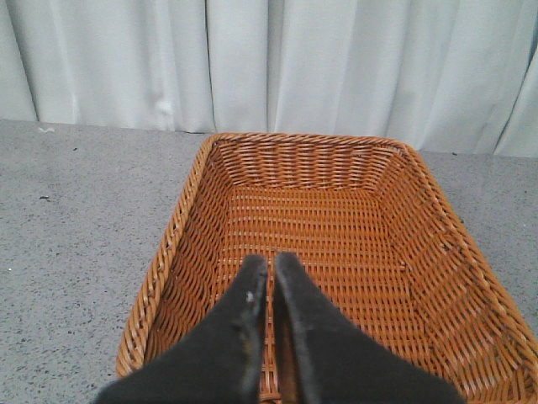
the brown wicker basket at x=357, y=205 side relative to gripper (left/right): Right.
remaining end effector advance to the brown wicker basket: 331 mm.
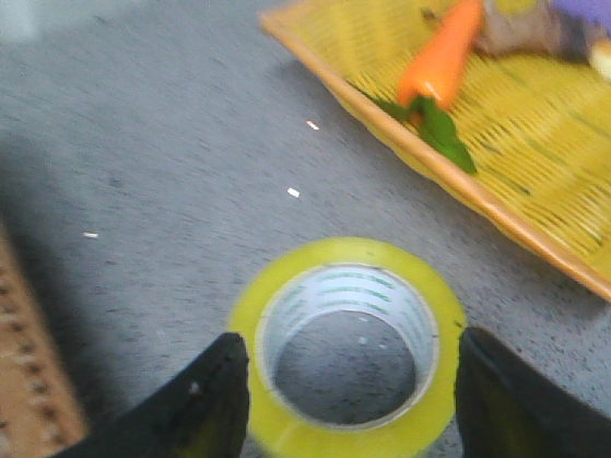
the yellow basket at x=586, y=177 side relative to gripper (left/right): Right.
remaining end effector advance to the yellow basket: 246 mm.
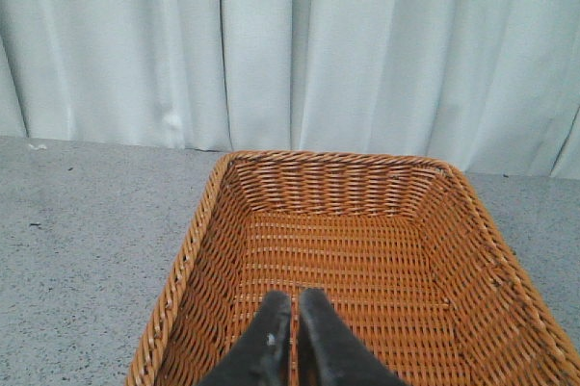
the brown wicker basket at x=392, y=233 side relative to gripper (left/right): Right.
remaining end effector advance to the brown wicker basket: 333 mm.
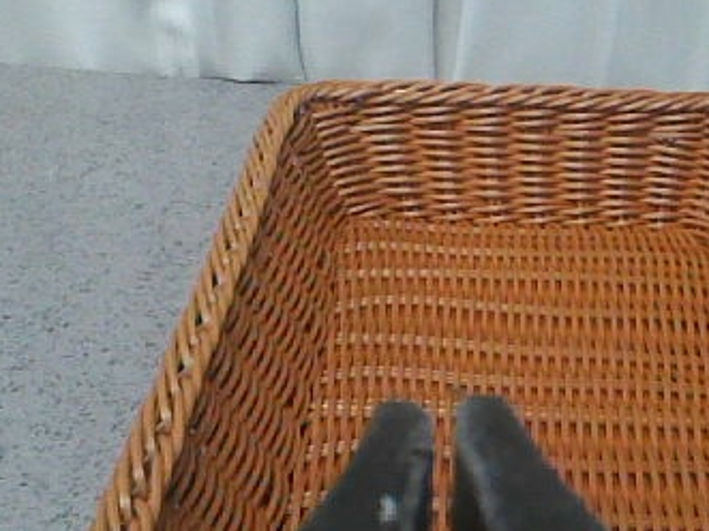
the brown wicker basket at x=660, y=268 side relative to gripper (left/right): Right.
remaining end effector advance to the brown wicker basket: 332 mm.
